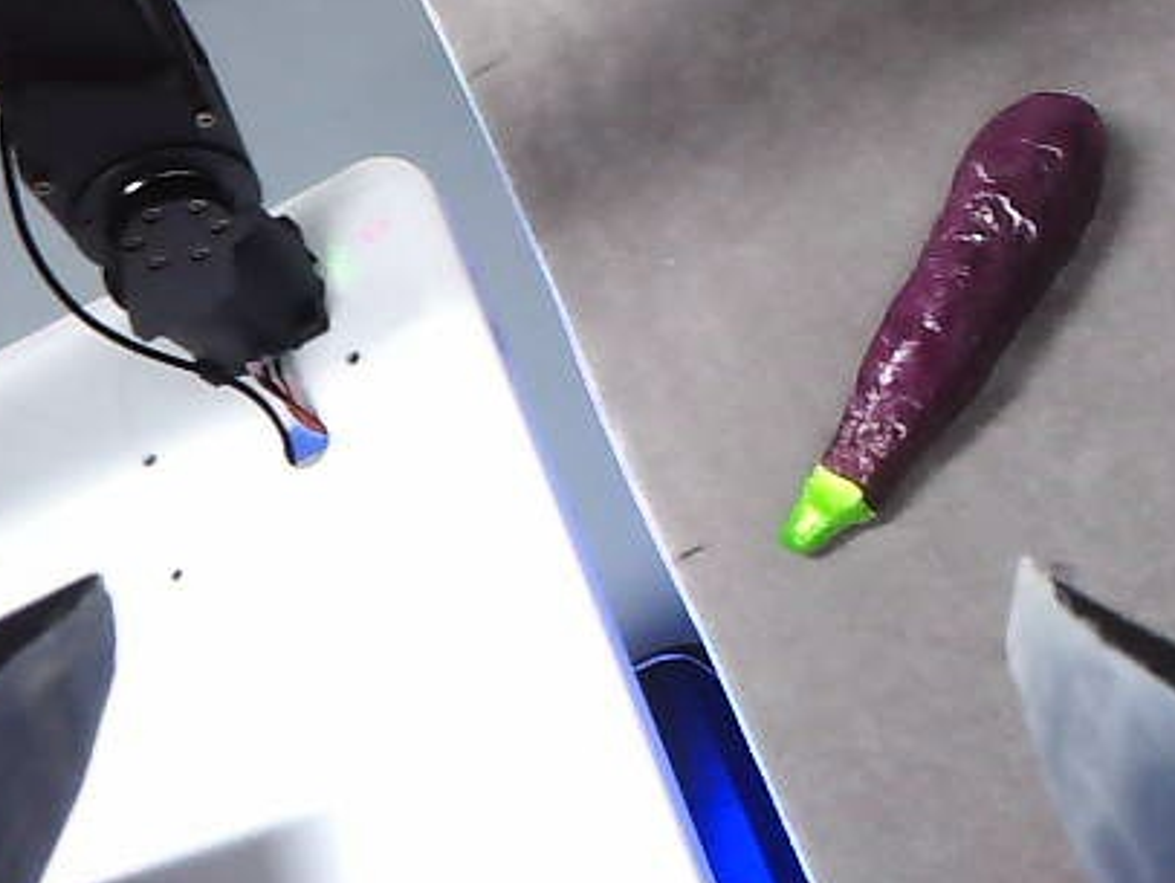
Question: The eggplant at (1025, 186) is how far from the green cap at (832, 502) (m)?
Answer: about 0.114 meters

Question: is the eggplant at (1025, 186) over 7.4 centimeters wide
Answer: no

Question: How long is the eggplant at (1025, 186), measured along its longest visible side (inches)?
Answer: about 5.9 inches

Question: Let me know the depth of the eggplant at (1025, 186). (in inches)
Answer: about 15.9 inches

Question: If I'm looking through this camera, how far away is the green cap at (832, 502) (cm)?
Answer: about 40.5 centimeters

